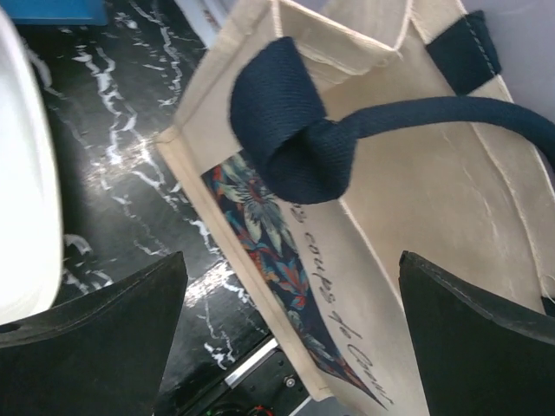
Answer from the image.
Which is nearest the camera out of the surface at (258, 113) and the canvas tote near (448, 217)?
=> surface at (258, 113)
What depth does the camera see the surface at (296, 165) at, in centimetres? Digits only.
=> 15.6
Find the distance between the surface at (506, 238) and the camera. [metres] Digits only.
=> 0.253
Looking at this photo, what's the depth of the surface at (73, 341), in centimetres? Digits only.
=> 7.6
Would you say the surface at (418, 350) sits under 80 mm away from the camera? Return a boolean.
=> false
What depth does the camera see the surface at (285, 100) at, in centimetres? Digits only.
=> 14.3
